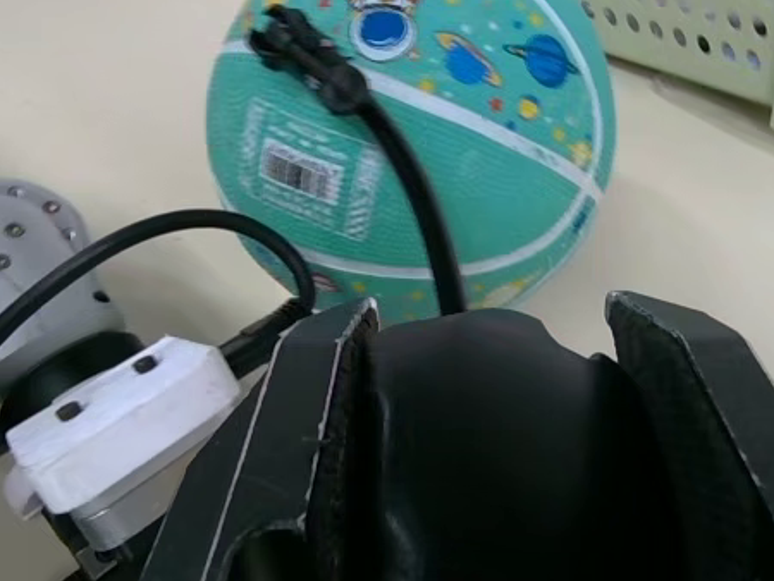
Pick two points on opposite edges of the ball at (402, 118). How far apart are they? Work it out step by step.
Actual size ≈ 15.4 cm
Endpoints: (209, 146), (611, 89)
Size in pixels = √((611 − 209)² + (146 − 89)²) = 406 px
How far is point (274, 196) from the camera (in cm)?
23.5
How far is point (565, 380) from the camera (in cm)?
8.0
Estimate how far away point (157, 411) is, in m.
0.159
